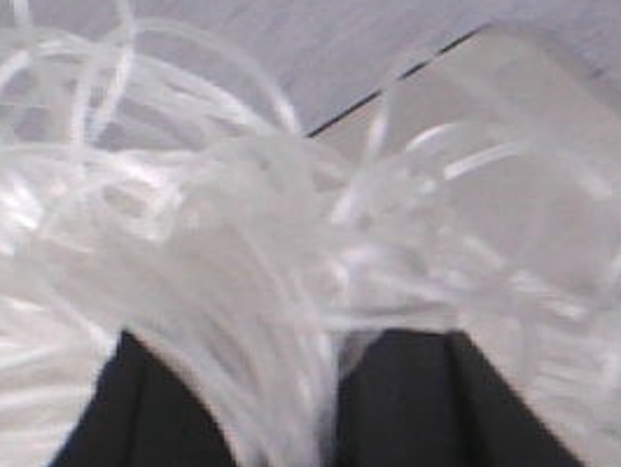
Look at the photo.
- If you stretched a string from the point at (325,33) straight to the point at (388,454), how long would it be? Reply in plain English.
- approx 13.8 in
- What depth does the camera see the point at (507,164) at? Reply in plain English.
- Looks like 13.9 in.
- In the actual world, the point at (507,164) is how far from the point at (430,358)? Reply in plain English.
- About 9.7 in, straight-line.
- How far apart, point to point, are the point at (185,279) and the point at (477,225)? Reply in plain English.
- Approximately 8.9 in.
